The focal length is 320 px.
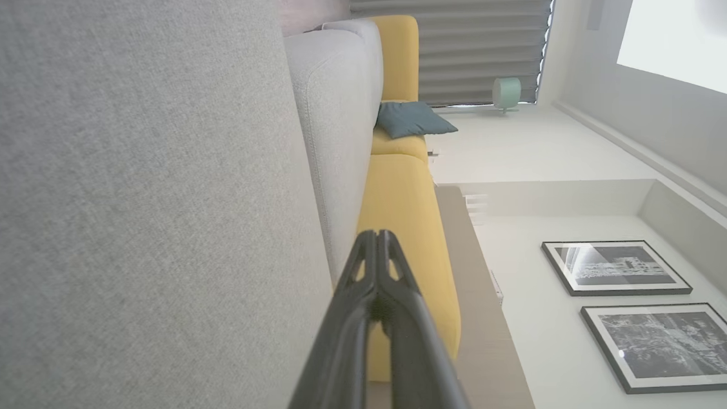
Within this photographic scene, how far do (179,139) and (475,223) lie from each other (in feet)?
6.903

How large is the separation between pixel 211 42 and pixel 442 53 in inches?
145.06

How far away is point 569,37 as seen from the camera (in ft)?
10.545

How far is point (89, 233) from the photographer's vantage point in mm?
132

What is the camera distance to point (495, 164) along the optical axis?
2.273 metres

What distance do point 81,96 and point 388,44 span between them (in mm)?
2826

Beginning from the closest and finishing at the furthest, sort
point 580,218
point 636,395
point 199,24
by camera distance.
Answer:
point 199,24 → point 636,395 → point 580,218

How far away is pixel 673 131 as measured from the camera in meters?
2.046

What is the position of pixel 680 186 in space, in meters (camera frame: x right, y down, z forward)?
(1.982, -0.118, 1.834)

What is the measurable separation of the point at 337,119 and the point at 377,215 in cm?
56.0

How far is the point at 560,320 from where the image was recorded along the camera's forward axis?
4.620 feet

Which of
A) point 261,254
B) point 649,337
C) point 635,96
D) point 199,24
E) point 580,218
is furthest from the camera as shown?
point 635,96

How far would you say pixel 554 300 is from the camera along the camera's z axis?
1.509 metres

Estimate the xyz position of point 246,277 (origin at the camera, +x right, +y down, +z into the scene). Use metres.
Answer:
(-0.092, 0.057, 0.250)

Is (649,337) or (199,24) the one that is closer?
(199,24)

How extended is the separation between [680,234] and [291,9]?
8.143 feet

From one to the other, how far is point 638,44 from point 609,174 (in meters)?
1.213

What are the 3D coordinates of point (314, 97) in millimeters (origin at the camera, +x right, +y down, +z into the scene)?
(-96, -211, 628)

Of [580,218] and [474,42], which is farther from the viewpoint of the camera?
[474,42]

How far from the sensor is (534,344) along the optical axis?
1.317 m

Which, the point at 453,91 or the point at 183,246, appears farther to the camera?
the point at 453,91

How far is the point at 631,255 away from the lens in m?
1.689

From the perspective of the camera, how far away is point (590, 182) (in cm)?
198.0
